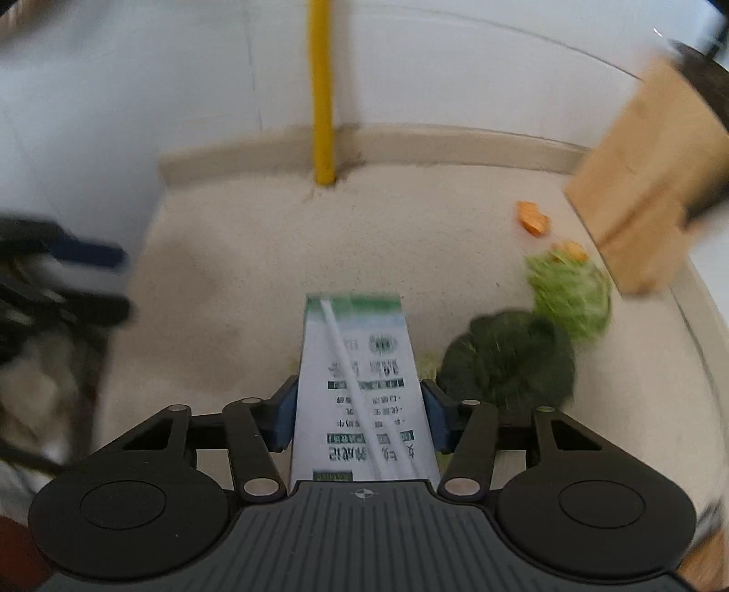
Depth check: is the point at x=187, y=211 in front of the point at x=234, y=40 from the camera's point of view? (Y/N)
N
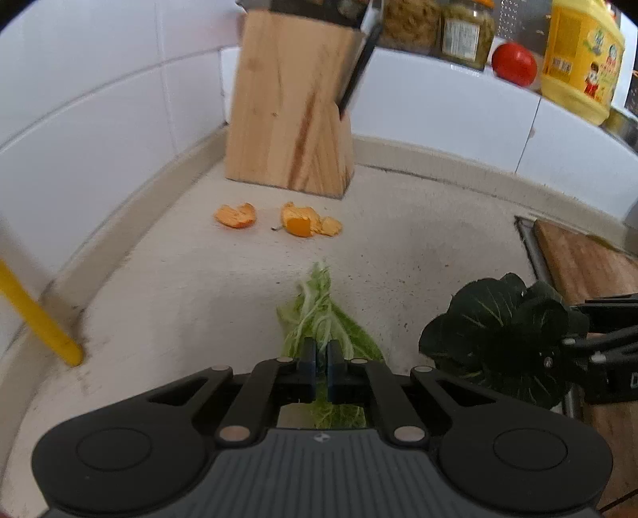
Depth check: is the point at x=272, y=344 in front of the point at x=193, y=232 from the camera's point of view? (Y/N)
Y
